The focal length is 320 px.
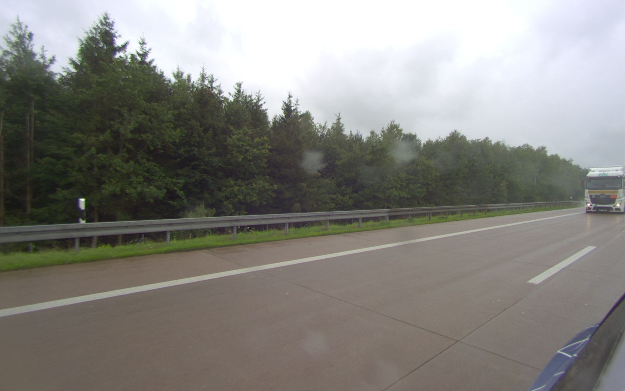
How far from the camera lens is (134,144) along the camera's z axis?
23.2 m

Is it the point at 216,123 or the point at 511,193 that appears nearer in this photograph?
the point at 216,123

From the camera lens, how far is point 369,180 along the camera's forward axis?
37.5 meters

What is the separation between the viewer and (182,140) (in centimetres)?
2396

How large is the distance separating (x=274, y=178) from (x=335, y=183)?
33.2ft

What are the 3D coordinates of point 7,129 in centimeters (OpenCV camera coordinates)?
(-1708, -338, 1835)

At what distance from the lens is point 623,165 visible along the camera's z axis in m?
27.8

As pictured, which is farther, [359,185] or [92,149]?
[359,185]

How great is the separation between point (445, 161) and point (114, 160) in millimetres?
46386

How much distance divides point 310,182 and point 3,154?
900 inches

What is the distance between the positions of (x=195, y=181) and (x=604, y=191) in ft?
108

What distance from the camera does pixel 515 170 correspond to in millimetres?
66607

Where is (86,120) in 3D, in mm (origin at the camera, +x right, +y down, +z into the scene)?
(-13885, -4281, 20235)

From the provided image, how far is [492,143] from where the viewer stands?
76972mm

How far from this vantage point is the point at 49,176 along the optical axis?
18900mm

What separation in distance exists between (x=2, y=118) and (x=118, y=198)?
7.46 metres

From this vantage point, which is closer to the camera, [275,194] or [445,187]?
[275,194]

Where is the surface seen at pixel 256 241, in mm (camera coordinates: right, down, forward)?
(-1550, 1436, 9735)

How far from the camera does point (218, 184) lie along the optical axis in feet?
81.1

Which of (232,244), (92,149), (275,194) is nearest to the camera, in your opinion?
(232,244)

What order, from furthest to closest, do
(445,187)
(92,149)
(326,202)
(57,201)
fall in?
(445,187), (326,202), (57,201), (92,149)

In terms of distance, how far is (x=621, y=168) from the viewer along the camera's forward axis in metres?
26.9

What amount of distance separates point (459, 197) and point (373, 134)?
1775 centimetres
